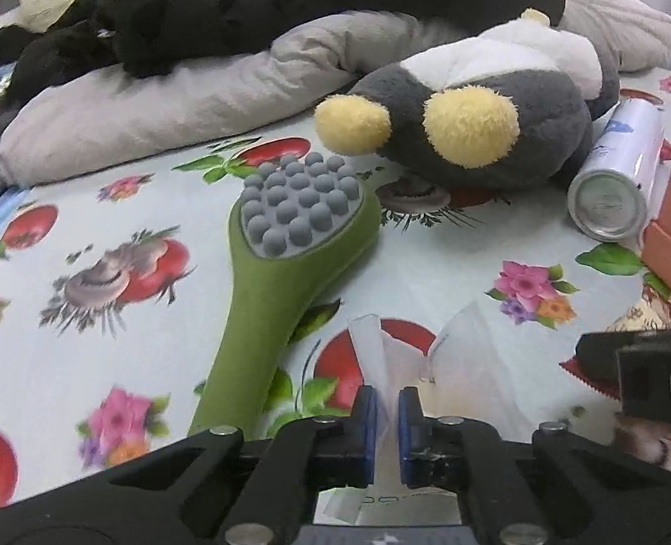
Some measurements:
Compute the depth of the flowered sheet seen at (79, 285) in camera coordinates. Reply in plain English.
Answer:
Depth: 31.6 centimeters.
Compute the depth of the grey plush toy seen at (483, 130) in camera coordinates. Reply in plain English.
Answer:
Depth: 25.1 centimeters.
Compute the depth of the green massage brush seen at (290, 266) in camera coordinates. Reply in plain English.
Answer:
Depth: 26.0 centimeters.
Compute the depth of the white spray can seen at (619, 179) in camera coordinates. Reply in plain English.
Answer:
Depth: 26.7 centimeters.
